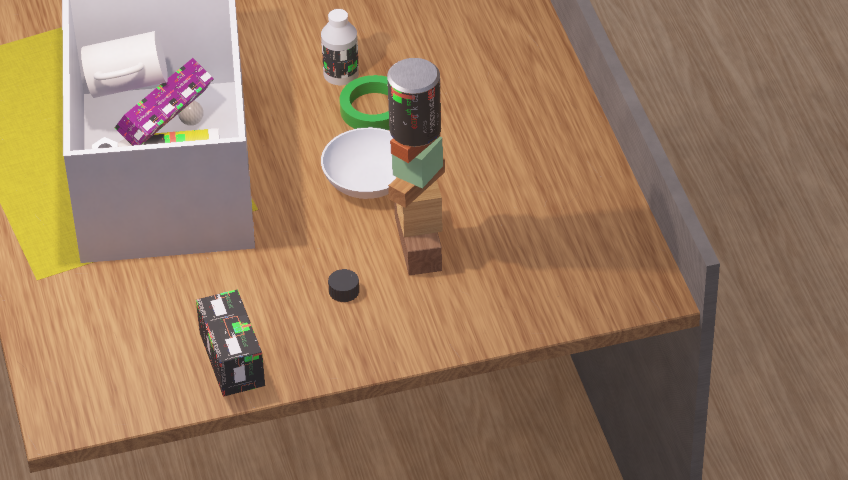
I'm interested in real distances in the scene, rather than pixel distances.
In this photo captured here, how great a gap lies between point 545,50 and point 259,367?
2.728 ft

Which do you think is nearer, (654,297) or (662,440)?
(654,297)

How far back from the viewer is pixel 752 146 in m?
5.181

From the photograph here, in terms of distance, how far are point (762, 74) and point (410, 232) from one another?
1559mm

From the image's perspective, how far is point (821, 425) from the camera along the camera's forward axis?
4685 millimetres

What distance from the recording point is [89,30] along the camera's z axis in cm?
418.1

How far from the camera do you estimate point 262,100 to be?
4259 mm

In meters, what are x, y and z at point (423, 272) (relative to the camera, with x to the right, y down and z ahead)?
(-0.001, 0.048, 3.983)

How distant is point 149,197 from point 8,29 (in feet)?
1.983

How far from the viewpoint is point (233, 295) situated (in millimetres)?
3862

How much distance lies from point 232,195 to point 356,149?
0.280 meters

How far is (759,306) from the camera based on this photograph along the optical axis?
488.6cm

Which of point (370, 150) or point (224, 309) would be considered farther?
point (370, 150)

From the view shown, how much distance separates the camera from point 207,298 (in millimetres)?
3859

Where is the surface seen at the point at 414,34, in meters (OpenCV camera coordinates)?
(-0.015, -0.332, 4.363)

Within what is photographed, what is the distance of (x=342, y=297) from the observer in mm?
3942

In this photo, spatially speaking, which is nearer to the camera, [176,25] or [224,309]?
[224,309]
